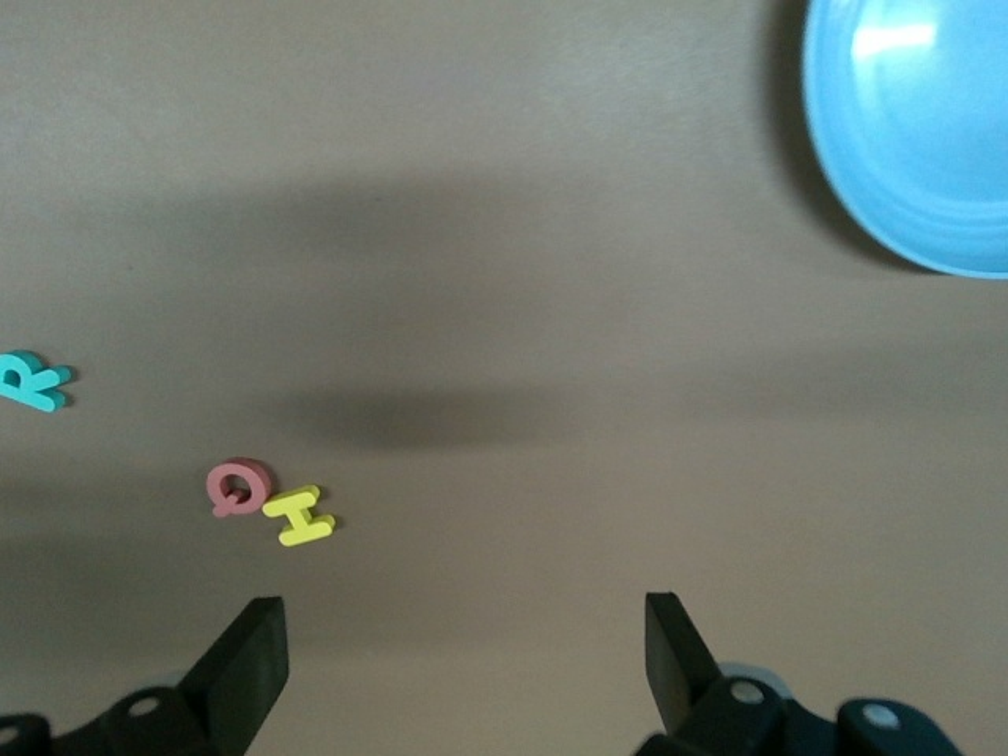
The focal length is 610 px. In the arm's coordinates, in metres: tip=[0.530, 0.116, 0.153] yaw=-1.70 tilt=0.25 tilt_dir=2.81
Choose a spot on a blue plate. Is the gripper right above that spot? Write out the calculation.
Blue plate: pixel (922, 126)
Where the gripper would land: (498, 386)
Error right in the picture ≈ 0.182 m
Error up in the picture ≈ 0.123 m
Picture right, in the arm's axes = (cos(yaw), sin(yaw)) = (cos(-1.70), sin(-1.70)) = (-0.129, -0.992)
Picture up, in the arm's axes = (-sin(yaw), cos(yaw)) = (0.992, -0.129)
Move = error right * picture right + error up * picture up = 0.182 * (-0.129, -0.992) + 0.123 * (0.992, -0.129) = (0.099, -0.196) m
Target = tip + move = (0.530, 0.116) + (0.099, -0.196) = (0.629, -0.080) m
Length of the move = sqrt(0.099^2 + (-0.196)^2) = 0.220 m
Lined up (within 0.02 m)? 0.220 >= 0.02, so no
